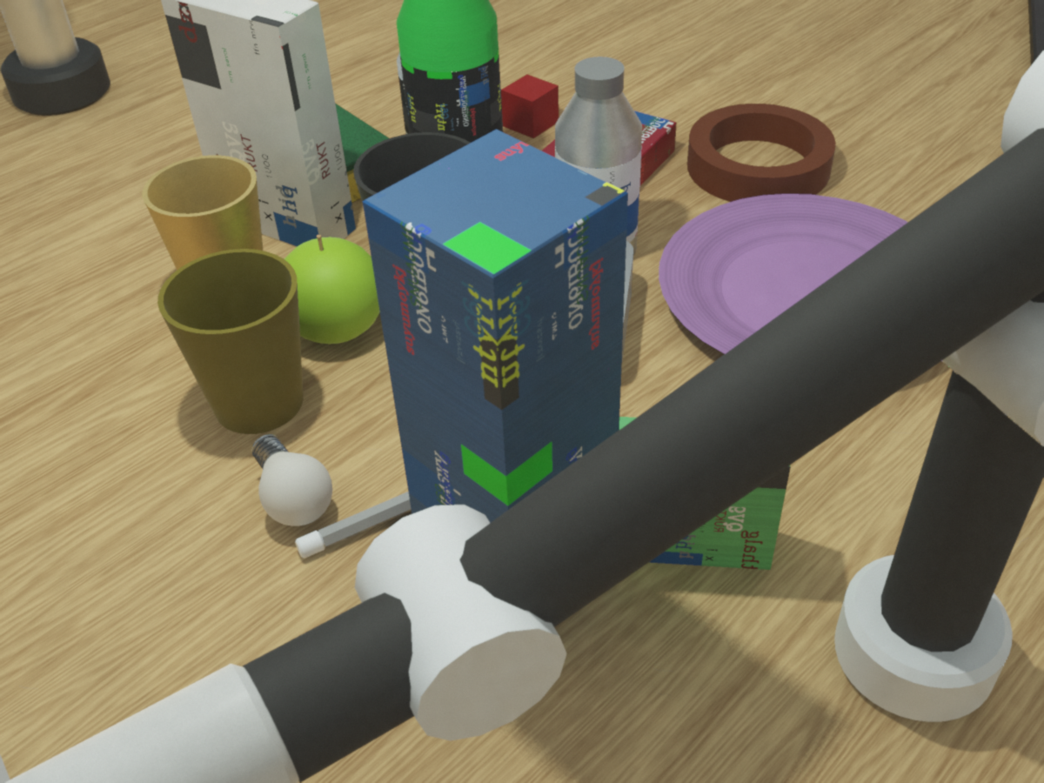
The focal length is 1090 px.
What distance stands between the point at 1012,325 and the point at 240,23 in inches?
19.17

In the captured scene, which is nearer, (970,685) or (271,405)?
(970,685)

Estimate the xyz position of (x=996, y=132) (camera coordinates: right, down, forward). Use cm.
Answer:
(36.5, -19.9, 83.9)

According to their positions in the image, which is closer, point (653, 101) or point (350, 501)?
point (350, 501)

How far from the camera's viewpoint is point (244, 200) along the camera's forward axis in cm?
65.0

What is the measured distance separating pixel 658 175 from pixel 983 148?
24.8cm

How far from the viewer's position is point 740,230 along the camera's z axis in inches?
29.08

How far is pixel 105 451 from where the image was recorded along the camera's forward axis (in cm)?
62.1

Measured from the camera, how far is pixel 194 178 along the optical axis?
690mm

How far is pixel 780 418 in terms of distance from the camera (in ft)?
1.097

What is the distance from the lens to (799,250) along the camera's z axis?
2.398ft

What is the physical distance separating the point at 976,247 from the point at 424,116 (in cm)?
45.7

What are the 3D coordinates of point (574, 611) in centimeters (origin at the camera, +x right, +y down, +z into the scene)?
(1.8, 7.3, 36.3)

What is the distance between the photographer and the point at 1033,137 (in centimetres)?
32.8

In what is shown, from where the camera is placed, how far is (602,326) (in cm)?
42.4

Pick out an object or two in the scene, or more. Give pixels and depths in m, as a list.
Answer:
- cup (204, 194): 0.697 m
- bulb (291, 483): 0.551 m

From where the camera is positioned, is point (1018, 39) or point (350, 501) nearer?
point (350, 501)

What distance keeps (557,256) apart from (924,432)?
321mm
